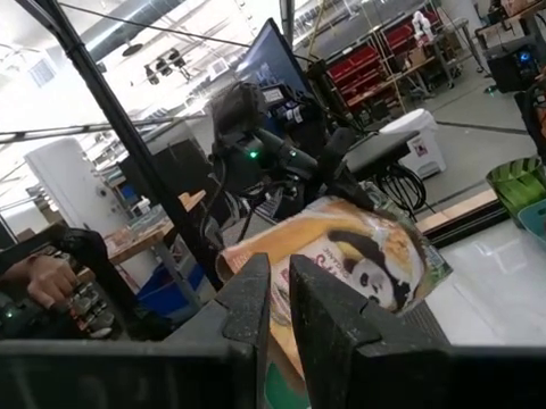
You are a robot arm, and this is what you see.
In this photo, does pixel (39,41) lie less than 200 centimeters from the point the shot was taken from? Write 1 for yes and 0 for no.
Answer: 0
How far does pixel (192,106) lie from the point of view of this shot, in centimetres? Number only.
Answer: 549
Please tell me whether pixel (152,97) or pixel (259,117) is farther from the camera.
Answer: pixel (152,97)
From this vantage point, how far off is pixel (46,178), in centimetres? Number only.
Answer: 475
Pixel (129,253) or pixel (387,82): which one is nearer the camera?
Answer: pixel (129,253)
